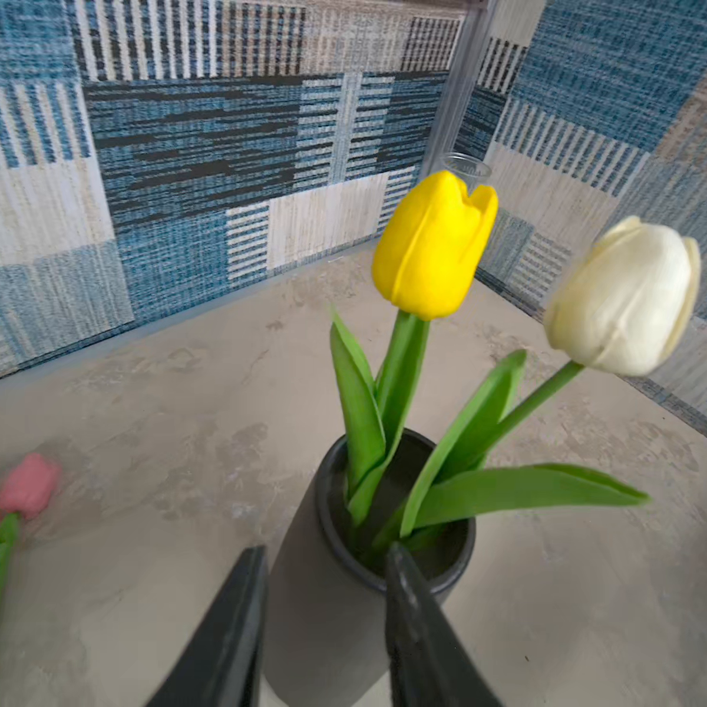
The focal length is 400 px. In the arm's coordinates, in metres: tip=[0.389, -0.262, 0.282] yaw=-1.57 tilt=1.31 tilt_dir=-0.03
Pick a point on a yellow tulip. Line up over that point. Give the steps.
Yellow tulip: pixel (433, 241)
Where the gripper would land: below the picture
Offset right in the picture ≈ 0.028 m
Offset up in the picture ≈ 0.071 m
Picture right, in the arm's axes = (cos(yaw), sin(yaw)) = (cos(-1.57), sin(-1.57)) = (0.001, -1.000)
Picture up, in the arm's axes = (-sin(yaw), cos(yaw)) = (1.000, 0.001)
Move = offset right × picture right + offset up × picture up = 0.028 × (0.001, -1.000) + 0.071 × (1.000, 0.001) = (0.071, -0.028) m
Target = tip + move = (0.389, -0.262) + (0.071, -0.028) = (0.460, -0.290) m
Distance to move = √(0.071² + (-0.028)²) = 0.076 m
Lined up already (within 0.02 m)? 0.076 ≥ 0.02, so no
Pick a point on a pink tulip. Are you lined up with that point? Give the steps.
Pink tulip: pixel (33, 479)
Where the gripper would land: below the picture
Offset right in the picture ≈ -0.208 m
Offset up in the picture ≈ 0.140 m
Picture right, in the arm's axes = (cos(yaw), sin(yaw)) = (cos(-1.57), sin(-1.57)) = (0.001, -1.000)
Picture up, in the arm's axes = (-sin(yaw), cos(yaw)) = (1.000, 0.001)
Move = offset right × picture right + offset up × picture up = -0.208 × (0.001, -1.000) + 0.140 × (1.000, 0.001) = (0.140, 0.208) m
Target = tip + move = (0.389, -0.262) + (0.140, 0.208) = (0.529, -0.054) m
Distance to move = √(0.140² + 0.208²) = 0.251 m
Lined up (within 0.02 m)? 0.251 ≥ 0.02, so no
